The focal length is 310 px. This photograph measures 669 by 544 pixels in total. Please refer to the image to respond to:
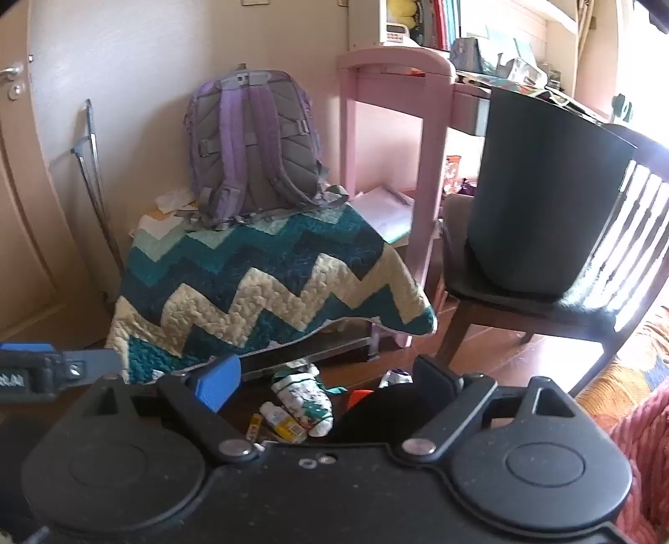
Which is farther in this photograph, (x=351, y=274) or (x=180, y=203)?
(x=180, y=203)

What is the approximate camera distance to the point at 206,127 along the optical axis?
2.320 feet

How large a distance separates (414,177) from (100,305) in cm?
130.0

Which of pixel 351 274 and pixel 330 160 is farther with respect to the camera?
pixel 330 160

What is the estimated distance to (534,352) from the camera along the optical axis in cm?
88.2

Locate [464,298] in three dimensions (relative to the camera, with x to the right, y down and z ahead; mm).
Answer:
(222, 24, 472)

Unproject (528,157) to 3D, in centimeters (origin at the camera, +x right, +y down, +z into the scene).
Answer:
(26.8, -16.9, 32.8)

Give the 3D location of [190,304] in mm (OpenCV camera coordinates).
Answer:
(-260, 40, 555)

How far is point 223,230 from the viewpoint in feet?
2.466

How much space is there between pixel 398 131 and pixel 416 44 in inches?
17.29

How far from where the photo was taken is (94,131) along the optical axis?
0.648 metres

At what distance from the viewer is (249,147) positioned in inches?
28.95

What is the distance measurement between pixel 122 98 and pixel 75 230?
1.545 ft

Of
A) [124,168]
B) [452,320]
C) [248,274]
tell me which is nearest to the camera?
[452,320]

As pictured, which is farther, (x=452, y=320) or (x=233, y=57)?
(x=233, y=57)

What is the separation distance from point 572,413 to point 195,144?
88.4 centimetres

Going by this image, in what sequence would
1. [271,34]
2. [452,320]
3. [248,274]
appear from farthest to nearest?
[271,34]
[248,274]
[452,320]

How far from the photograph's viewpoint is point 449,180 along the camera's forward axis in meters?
1.091

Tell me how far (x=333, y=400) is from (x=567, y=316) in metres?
0.600

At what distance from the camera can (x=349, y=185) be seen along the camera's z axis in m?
1.028

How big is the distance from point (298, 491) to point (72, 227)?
1162mm

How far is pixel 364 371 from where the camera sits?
87.3 centimetres

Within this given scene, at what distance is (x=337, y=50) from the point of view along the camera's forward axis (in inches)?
30.74
